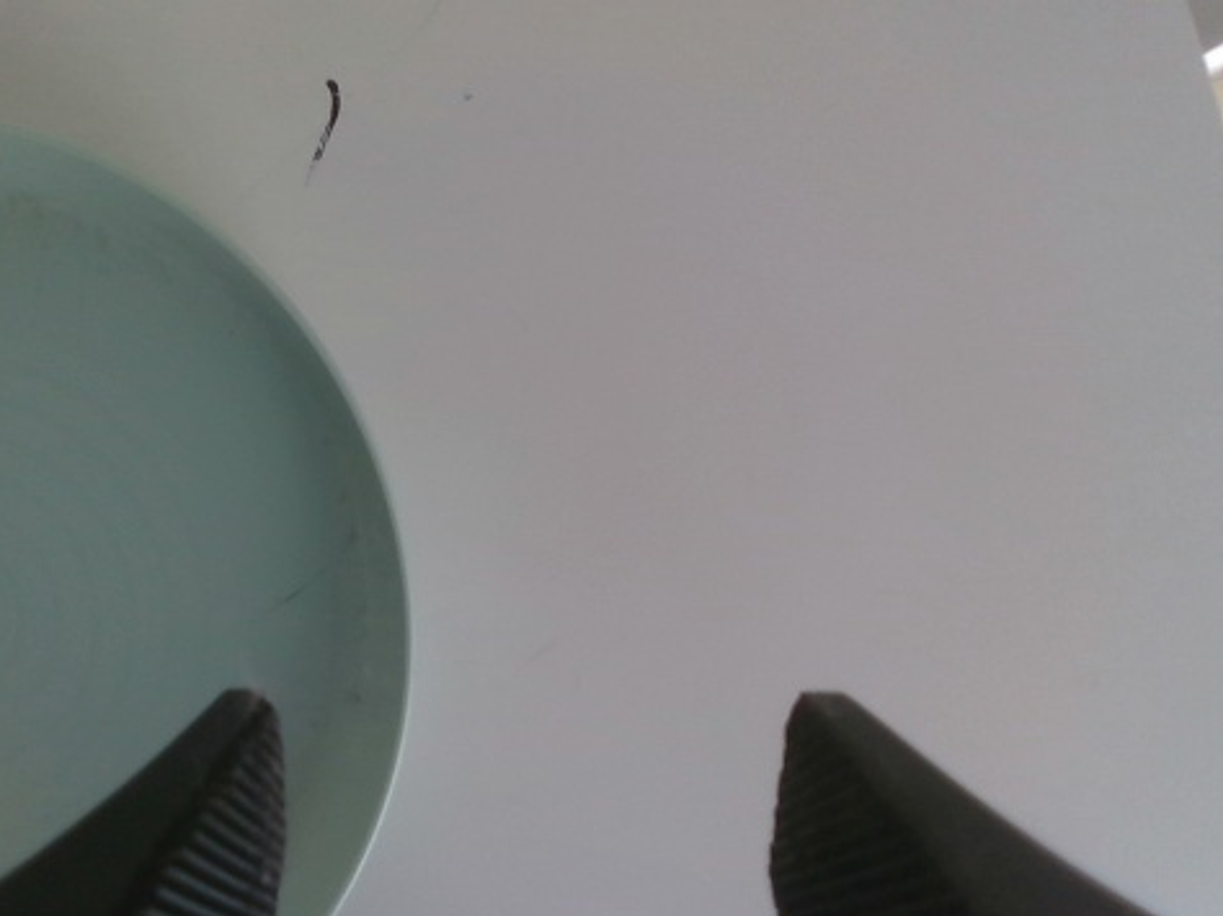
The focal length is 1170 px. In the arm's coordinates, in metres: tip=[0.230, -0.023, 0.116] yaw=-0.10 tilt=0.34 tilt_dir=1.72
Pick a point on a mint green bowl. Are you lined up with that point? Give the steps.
Mint green bowl: at (19, 527)
Where the gripper would land: (553, 610)
Gap right in the picture ≈ -0.105 m
Gap up in the picture ≈ 0.015 m
Picture right, in the arm's axes = (cos(yaw), sin(yaw)) = (cos(-0.10), sin(-0.10)) = (0.995, -0.100)
Picture up, in the arm's axes = (-sin(yaw), cos(yaw)) = (0.100, 0.995)
Move = gap right × picture right + gap up × picture up = -0.105 × (0.995, -0.100) + 0.015 × (0.100, 0.995) = (-0.103, 0.025) m
New position = tip + move = (0.230, -0.023) + (-0.103, 0.025) = (0.127, 0.002) m
Length of the move = √((-0.103)² + 0.025²) = 0.106 m
Lined up (within 0.02 m)? 0.106 ≥ 0.02, so no
